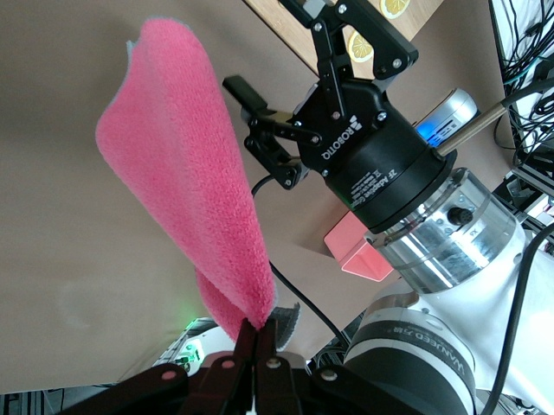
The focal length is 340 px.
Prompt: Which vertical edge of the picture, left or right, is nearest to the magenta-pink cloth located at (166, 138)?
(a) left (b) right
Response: a

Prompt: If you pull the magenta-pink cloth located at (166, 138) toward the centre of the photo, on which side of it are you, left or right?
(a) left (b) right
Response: b

